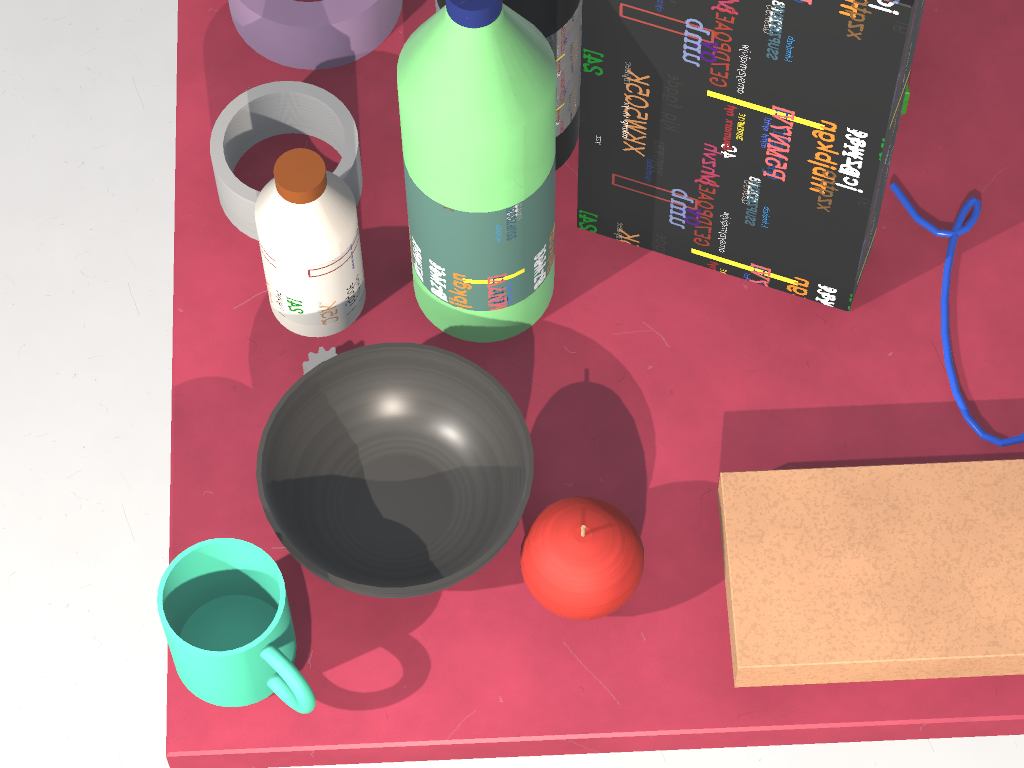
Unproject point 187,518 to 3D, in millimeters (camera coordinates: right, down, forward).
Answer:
(-194, 80, 1642)

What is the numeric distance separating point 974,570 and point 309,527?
389 millimetres

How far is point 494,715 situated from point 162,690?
0.95 m

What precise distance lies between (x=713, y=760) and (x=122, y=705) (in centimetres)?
53.4

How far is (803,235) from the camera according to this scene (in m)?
1.64

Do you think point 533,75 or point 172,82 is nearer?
point 533,75

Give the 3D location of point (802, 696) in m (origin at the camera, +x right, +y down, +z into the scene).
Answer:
(0.168, 0.181, 1.587)

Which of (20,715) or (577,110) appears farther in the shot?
(20,715)

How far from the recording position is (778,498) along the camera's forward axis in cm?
161.0

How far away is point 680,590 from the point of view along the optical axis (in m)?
1.62

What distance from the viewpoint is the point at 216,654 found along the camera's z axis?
4.979 feet

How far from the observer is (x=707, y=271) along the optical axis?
171.8 centimetres

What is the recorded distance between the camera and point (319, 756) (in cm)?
158.6

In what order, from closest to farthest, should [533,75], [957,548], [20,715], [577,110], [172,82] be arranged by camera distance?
[533,75], [957,548], [577,110], [20,715], [172,82]

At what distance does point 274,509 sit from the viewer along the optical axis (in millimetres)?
1601

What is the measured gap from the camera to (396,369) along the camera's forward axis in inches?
64.76

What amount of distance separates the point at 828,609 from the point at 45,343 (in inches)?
49.38

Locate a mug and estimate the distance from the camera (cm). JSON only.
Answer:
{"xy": [230, 615], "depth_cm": 160.9}
